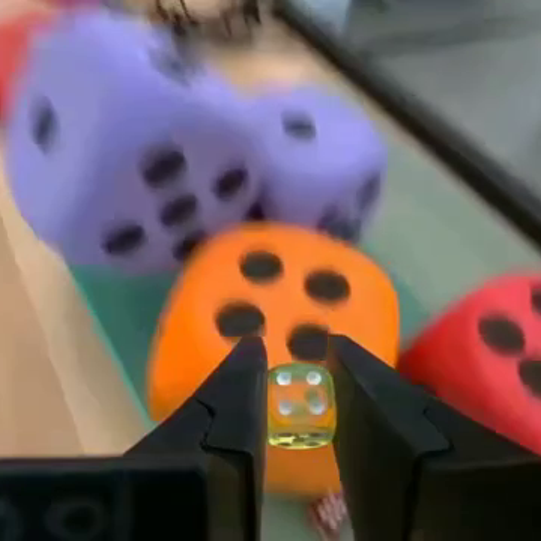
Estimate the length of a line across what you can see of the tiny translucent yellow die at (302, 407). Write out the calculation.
Physical span ≈ 1.7 cm
Opposite edges: (302, 362), (302, 448)
Apparent span = 448 - 362 = 86 px
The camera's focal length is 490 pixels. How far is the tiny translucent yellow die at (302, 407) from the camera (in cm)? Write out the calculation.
Distance from the camera = focal length × physical span / apparent span = 490 × 1.7 / 86 = 9.7 cm
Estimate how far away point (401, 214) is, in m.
0.317
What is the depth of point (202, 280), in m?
0.168
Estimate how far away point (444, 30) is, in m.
2.301
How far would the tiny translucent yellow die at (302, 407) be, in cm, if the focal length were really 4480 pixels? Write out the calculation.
Distance from the camera = focal length × physical span / apparent span = 4480 × 1.7 / 86 = 88.6 cm
